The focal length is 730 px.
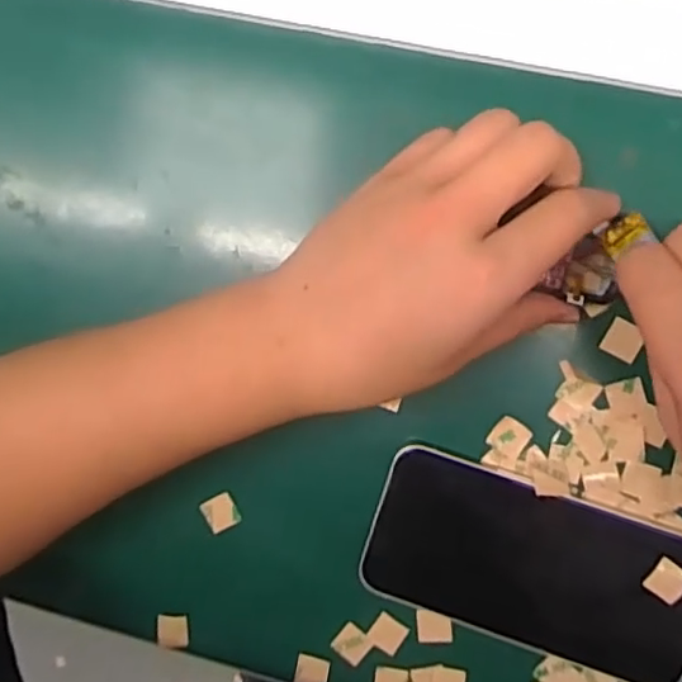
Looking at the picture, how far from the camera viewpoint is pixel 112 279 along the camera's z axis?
0.343 metres

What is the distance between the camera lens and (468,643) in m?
0.336

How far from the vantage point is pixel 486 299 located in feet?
0.814

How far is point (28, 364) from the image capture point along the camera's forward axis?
305mm

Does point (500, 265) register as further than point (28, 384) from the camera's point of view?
No

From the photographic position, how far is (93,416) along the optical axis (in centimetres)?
27.1

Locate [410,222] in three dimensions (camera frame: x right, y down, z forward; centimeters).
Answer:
(2.4, -4.2, 25.6)

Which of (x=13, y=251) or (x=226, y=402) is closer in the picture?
(x=226, y=402)

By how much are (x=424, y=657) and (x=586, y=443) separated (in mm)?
125

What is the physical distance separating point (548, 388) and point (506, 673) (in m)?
0.134

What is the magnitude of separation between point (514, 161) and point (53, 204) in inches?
8.54

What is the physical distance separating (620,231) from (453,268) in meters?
0.087

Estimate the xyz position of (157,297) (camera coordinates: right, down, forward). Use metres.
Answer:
(-0.085, -0.020, 0.340)

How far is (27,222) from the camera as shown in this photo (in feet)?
1.141

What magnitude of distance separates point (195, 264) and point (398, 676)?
213 millimetres

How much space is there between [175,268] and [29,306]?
8.5 cm

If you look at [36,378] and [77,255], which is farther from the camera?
[77,255]

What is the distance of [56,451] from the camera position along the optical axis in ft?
0.881

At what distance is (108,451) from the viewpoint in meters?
0.276

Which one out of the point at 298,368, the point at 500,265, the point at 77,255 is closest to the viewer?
the point at 500,265

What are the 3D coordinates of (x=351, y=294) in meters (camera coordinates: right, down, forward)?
(0.004, -0.017, 0.263)

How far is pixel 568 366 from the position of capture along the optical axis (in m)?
0.314

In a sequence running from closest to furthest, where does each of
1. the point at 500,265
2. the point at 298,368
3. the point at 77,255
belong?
the point at 500,265
the point at 298,368
the point at 77,255
